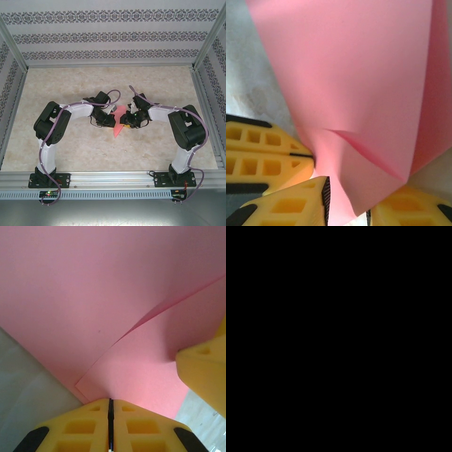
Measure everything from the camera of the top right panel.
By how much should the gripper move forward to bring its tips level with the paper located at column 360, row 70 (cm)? 0.7
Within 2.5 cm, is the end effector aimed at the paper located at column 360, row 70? No.
